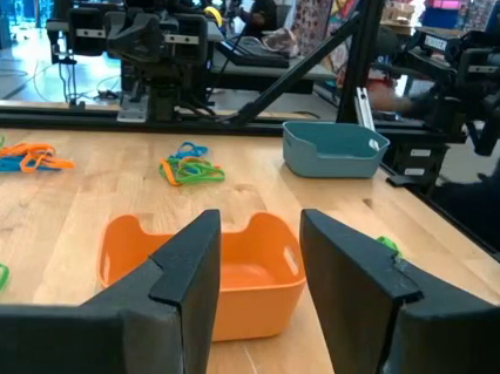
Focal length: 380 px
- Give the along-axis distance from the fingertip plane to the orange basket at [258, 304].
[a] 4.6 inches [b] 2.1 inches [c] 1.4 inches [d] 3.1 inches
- a
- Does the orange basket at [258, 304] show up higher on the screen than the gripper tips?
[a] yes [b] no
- b
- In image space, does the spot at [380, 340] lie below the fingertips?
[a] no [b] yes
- b
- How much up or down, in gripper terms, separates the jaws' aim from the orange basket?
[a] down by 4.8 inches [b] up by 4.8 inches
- a
